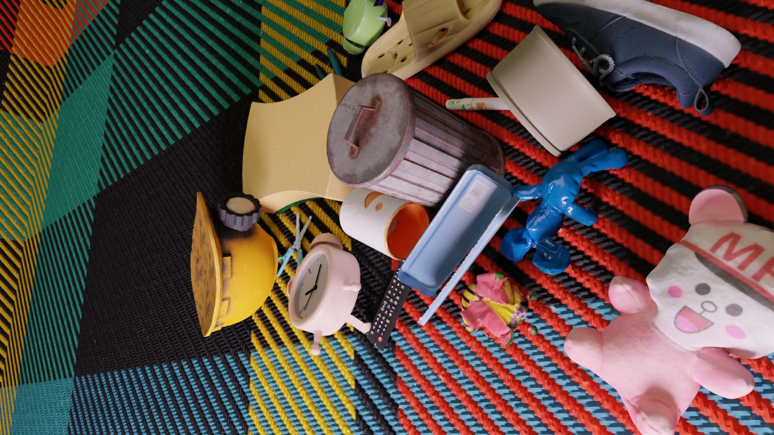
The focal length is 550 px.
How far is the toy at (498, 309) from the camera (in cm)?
65.4
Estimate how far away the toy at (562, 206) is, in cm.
60.8
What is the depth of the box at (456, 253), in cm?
65.3
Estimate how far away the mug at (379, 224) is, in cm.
77.6
